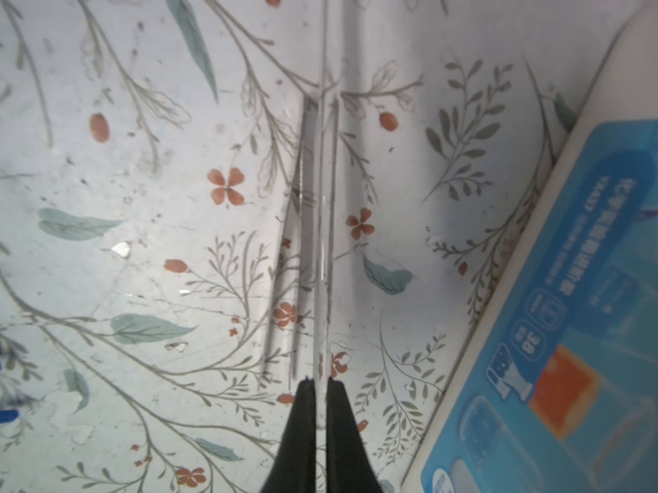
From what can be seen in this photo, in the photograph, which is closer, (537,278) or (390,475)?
(537,278)

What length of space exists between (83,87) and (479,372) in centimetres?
18.6

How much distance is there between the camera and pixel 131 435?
0.130 metres

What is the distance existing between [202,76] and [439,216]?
10.4cm

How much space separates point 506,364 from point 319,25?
0.143m

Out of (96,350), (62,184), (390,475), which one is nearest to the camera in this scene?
(62,184)

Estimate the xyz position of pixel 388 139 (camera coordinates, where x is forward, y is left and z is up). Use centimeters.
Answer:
(10.6, -2.3, 3.9)

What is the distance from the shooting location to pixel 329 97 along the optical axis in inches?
3.82

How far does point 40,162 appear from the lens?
3.39 inches

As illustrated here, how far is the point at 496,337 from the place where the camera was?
12.9 cm

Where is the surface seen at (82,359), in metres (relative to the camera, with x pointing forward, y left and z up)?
(0.112, 0.102, -0.044)

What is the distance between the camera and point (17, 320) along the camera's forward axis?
0.333 ft

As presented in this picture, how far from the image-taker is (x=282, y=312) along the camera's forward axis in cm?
12.3

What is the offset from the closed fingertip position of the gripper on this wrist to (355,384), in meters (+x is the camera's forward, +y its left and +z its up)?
(0.052, -0.018, -0.020)

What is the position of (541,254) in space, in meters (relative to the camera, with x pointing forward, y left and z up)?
(0.115, -0.087, -0.003)

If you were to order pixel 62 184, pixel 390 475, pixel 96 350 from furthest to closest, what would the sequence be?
pixel 390 475 → pixel 96 350 → pixel 62 184

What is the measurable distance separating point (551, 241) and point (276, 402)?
141 millimetres

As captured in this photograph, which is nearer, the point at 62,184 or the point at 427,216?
the point at 62,184

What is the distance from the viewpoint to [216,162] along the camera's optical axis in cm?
9.7

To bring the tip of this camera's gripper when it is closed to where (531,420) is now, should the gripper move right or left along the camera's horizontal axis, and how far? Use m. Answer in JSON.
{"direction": "right", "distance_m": 0.079}

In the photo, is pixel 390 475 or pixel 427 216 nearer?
pixel 427 216

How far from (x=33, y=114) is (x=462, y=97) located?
0.479ft

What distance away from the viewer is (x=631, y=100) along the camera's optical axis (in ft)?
0.314

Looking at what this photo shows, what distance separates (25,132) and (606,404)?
0.195m

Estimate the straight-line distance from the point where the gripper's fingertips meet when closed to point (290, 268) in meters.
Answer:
0.047

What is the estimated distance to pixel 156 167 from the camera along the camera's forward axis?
9.3 cm

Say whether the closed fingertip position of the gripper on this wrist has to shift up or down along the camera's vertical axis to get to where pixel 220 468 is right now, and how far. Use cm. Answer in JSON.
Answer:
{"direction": "down", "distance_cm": 6.3}
